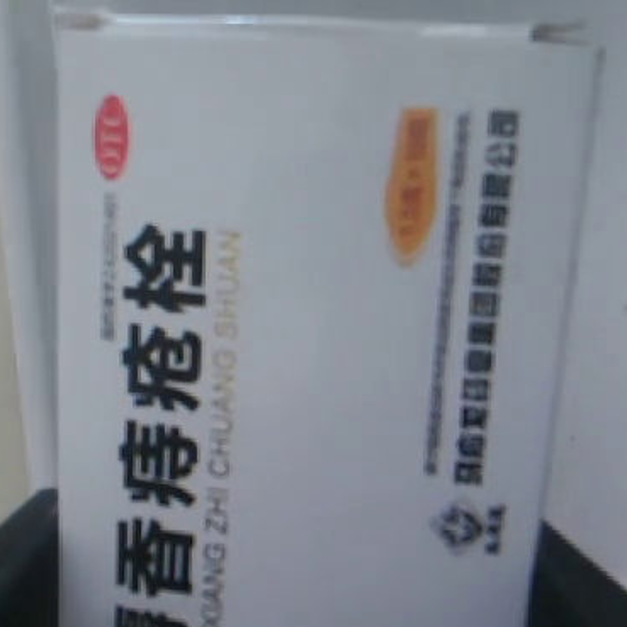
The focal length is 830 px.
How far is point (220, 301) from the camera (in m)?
0.094
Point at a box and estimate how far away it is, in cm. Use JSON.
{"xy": [320, 213], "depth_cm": 9.0}
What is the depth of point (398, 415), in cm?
9.3
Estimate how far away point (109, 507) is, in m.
0.100
